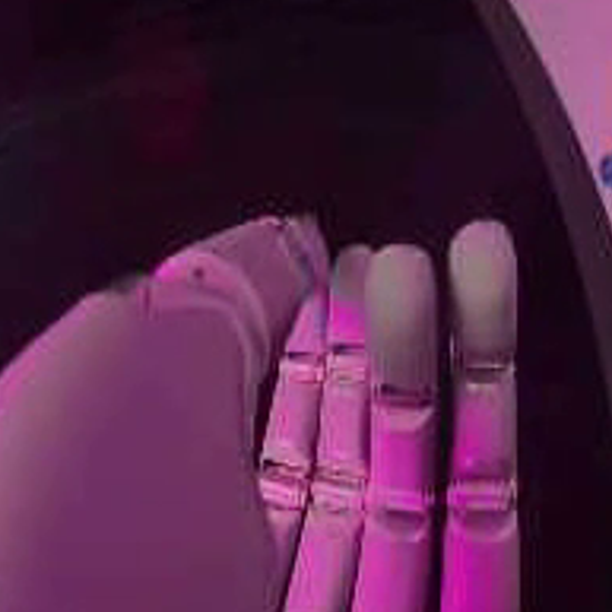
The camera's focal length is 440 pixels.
How far is the point at (207, 201) from where the picture was taken? about 0.930m
How far is the point at (423, 71) from where the picture was taken? about 0.934m
How far is the point at (42, 223) from where the picture was taken? about 1.057m
How far is the point at (226, 52) from where the picture was taken? about 1.124m
How far is the point at (185, 7) from where the picture was taken? about 1.277m
How far is the point at (156, 84) from where the picture was taken? about 1.153m
Any idea how far the point at (156, 84) is from the point at (42, 223)? about 0.459m
Checking: how far is the point at (137, 55) from my camera right now? about 1.244m
